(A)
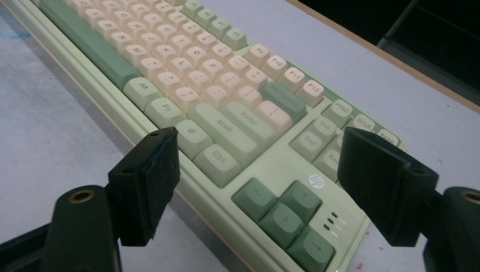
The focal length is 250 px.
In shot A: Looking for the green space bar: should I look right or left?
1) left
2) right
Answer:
1) left
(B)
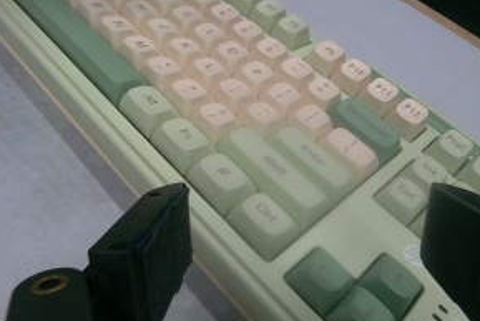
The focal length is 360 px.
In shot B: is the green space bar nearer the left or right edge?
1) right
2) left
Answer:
2) left
